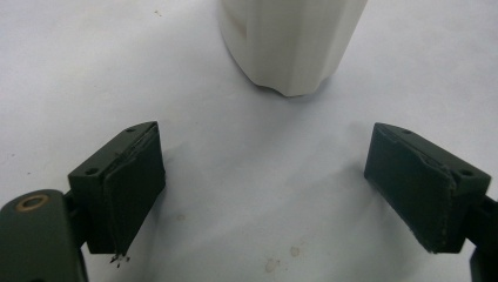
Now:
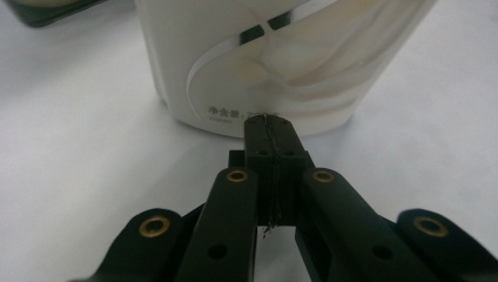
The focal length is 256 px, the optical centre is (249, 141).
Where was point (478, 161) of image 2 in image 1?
out of view
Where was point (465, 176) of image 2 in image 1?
out of view
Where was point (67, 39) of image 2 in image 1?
out of view
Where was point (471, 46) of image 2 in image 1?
out of view
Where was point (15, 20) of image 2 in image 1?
out of view
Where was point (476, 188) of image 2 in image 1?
out of view
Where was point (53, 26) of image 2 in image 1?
out of view
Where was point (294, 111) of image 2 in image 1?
moved
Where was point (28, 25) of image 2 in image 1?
out of view
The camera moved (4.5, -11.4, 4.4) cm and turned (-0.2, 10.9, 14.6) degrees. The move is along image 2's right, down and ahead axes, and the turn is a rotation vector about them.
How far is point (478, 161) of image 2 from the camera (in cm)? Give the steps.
In image 1: out of view, so can't triangulate
Depth ≈ 13.3 cm
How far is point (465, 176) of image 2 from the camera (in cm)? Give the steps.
In image 1: out of view, so can't triangulate
Depth ≈ 12.8 cm
